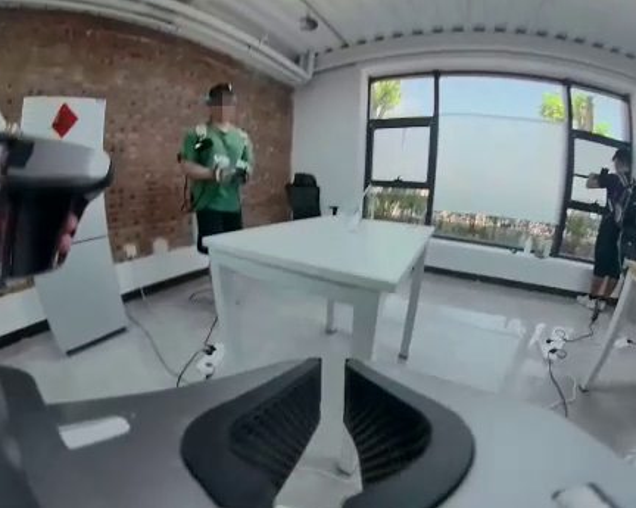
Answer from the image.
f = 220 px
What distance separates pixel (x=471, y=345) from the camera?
I'd say 1.22 m.

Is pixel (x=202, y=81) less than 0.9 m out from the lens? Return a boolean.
false

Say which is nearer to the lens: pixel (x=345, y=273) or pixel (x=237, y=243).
pixel (x=345, y=273)

